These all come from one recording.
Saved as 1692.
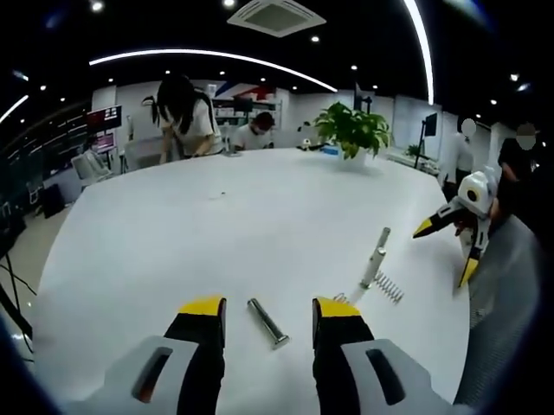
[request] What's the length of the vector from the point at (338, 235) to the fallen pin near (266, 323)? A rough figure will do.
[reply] 8 inches
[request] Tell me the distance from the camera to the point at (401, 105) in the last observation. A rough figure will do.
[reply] 142 inches
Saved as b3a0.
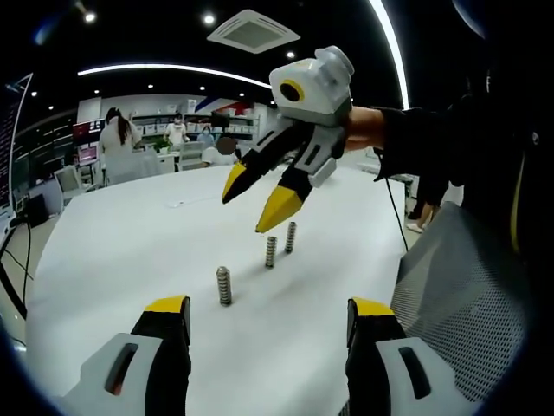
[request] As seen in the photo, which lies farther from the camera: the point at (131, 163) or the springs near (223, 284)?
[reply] the point at (131, 163)
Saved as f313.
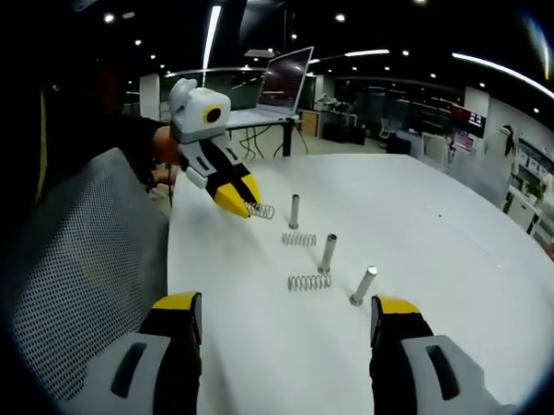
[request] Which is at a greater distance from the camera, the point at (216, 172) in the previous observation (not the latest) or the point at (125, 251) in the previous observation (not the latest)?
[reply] the point at (216, 172) in the previous observation (not the latest)
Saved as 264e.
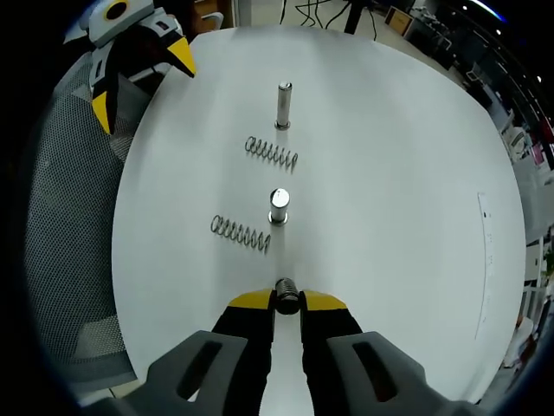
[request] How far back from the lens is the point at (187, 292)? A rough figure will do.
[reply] 6 inches
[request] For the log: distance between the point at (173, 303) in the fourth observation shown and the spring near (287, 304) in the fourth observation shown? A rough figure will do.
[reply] 5 inches
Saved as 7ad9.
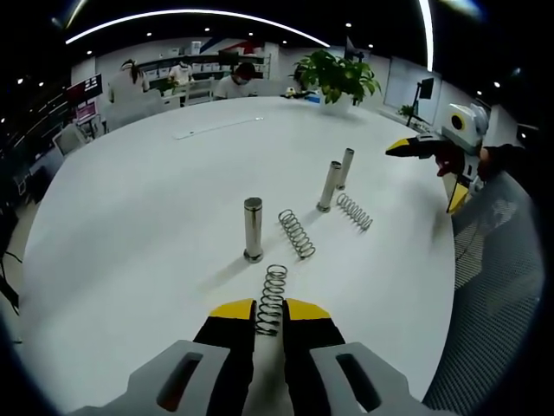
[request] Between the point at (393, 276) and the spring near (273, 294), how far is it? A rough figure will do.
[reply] 5 inches
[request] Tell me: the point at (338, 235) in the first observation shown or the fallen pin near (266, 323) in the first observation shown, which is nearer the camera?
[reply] the fallen pin near (266, 323) in the first observation shown
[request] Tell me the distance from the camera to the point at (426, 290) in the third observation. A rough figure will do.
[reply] 8 inches
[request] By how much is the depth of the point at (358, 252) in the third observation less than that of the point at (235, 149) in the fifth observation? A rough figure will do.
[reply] 2 inches
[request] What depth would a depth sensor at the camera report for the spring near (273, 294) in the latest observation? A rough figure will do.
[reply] 5 inches
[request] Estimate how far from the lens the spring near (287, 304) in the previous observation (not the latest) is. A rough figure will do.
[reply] 4 inches
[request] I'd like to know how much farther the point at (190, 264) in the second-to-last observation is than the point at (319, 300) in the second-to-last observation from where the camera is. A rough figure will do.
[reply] 2 inches
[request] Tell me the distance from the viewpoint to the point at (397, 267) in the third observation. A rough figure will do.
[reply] 10 inches
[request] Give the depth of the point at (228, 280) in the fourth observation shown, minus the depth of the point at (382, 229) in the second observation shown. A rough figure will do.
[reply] -12 inches
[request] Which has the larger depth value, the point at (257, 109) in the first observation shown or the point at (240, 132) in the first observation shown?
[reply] the point at (257, 109) in the first observation shown
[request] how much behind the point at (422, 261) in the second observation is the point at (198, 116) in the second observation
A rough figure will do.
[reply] 171 inches
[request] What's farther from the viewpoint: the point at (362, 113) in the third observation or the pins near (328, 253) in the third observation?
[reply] the point at (362, 113) in the third observation
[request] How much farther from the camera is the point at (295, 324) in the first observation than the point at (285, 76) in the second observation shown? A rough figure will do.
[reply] 1 inch
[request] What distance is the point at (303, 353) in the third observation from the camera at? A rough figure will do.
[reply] 6 inches
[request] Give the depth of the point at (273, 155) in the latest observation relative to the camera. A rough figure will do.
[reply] 12 inches
